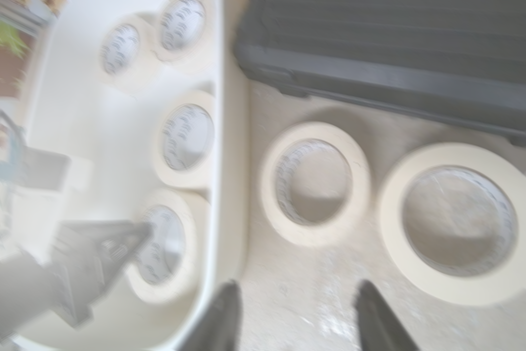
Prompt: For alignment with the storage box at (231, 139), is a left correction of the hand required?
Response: Yes.

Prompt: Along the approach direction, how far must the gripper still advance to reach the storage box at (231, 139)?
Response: 18.2 cm.

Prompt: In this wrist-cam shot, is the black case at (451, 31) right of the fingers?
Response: Yes.

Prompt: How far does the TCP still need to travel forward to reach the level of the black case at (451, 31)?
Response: 16.1 cm.

